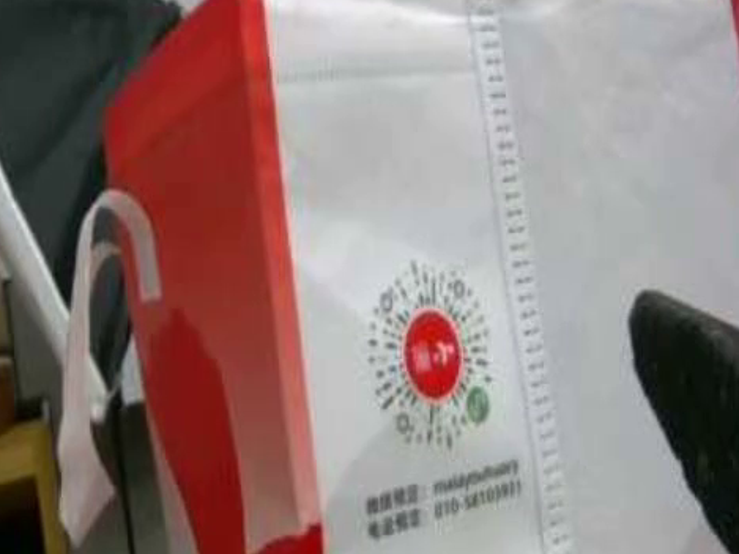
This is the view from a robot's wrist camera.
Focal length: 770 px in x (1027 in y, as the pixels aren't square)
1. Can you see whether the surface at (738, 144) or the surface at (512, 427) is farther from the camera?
The surface at (738, 144).
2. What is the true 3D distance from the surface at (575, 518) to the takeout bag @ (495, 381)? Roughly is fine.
Close to 5cm.
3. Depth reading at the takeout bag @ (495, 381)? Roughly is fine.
27cm.
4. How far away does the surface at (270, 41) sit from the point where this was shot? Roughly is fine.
Approximately 24cm.
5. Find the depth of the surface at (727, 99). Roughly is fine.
Close to 32cm.
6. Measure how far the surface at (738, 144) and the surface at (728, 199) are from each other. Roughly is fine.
2cm
